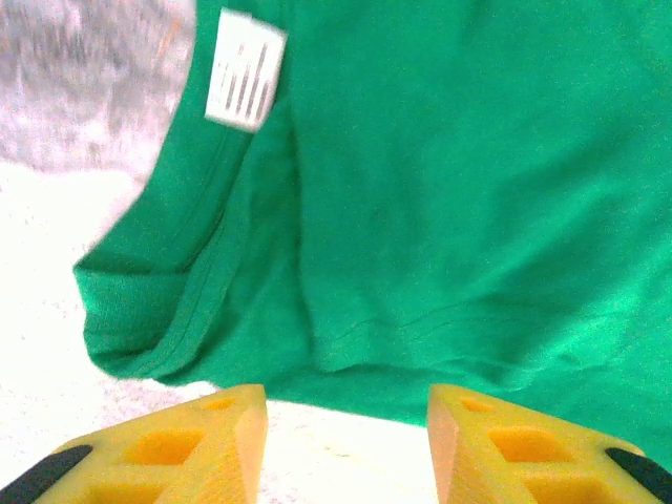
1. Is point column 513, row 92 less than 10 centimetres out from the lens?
No
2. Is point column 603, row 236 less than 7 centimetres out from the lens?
No
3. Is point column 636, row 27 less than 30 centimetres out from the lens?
Yes
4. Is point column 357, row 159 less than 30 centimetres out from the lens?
Yes
